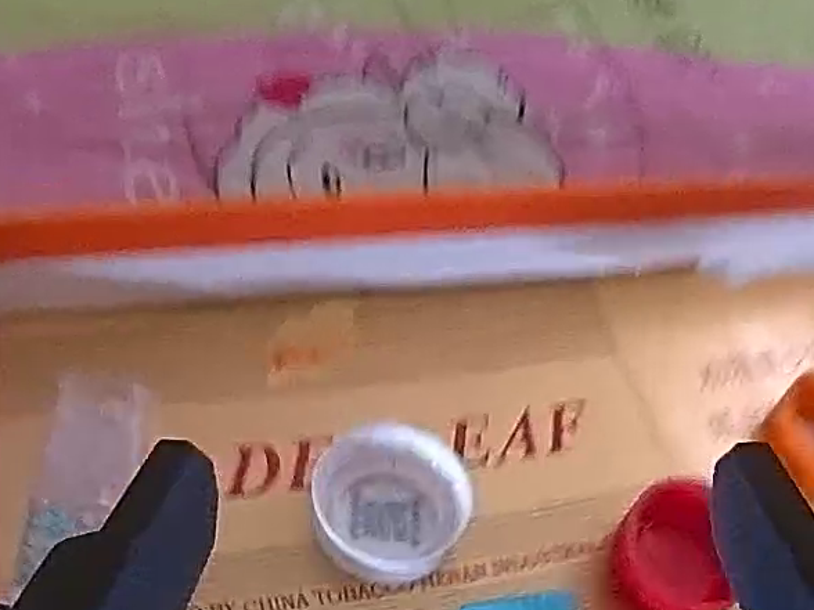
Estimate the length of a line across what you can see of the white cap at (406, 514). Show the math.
Actual span ≈ 3.0 cm
Edge pixels: (323, 457), (453, 546)
Span in pixels = √((453 - 323)² + (546 - 457)²) = 158 px
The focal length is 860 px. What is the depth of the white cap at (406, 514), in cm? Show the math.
Distance = focal length × actual span / span in pixels = 860 × 3.0 / 158 = 16.3 cm
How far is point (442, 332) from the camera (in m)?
0.20
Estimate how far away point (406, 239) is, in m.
0.19
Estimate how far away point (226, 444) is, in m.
0.17
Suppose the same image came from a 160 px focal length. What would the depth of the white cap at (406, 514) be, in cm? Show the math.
Distance = focal length × actual span / span in pixels = 160 × 3.0 / 158 = 3.0 cm
